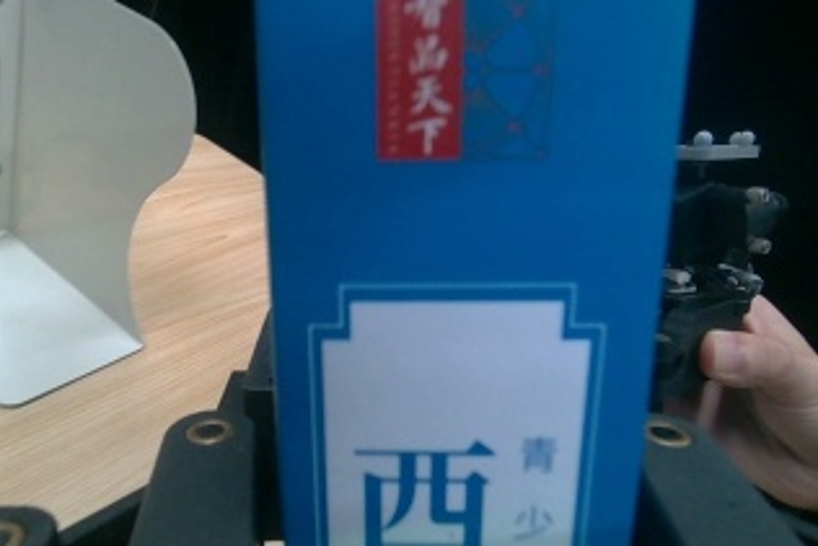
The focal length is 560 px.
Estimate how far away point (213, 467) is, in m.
0.07
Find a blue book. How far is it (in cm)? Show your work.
Pixel: (472, 117)
Endpoints: (275, 310), (656, 310)
Size in the image = 656 - 275 = 381 px
Actual size ≈ 3.7 cm
Depth = focal length * actual size / size in the image = 560 * 3.7 / 381 = 5.4 cm
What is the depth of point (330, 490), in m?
0.06
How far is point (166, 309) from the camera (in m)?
0.37
